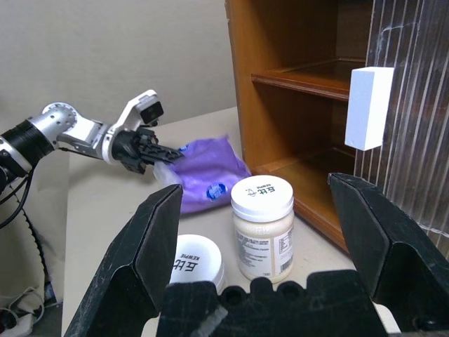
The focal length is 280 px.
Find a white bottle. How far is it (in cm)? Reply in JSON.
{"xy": [262, 198], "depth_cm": 22.8}
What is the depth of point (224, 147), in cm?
36.5
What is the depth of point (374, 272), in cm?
7.2
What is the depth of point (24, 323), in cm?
99.1
